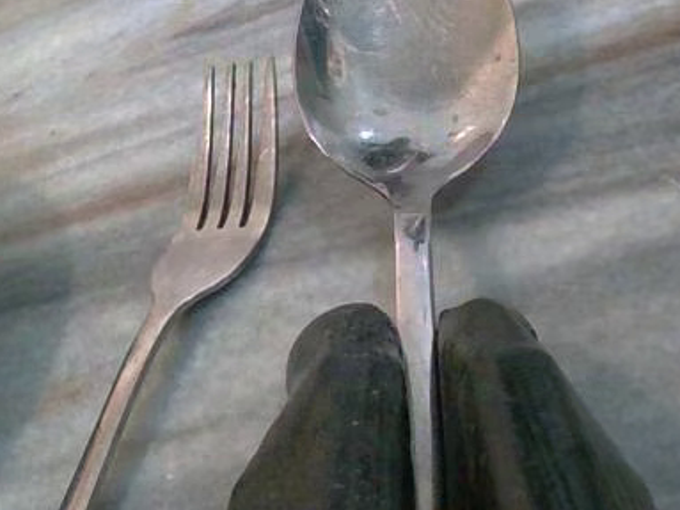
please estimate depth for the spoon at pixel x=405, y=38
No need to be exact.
5 inches.
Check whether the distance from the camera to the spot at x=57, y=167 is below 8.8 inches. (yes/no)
Yes.
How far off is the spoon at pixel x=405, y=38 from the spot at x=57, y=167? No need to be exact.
4 inches.
